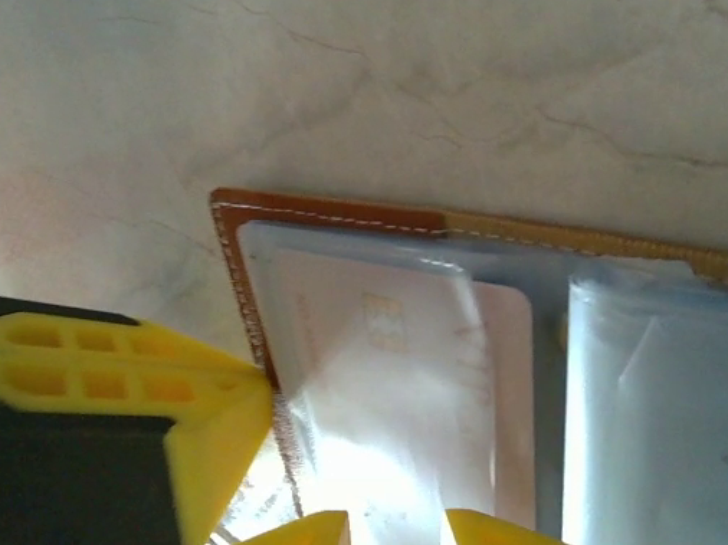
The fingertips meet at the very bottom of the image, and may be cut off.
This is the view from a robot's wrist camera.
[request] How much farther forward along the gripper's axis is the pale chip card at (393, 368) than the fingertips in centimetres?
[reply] 2.8
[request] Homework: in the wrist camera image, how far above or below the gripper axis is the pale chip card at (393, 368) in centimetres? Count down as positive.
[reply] -1.6
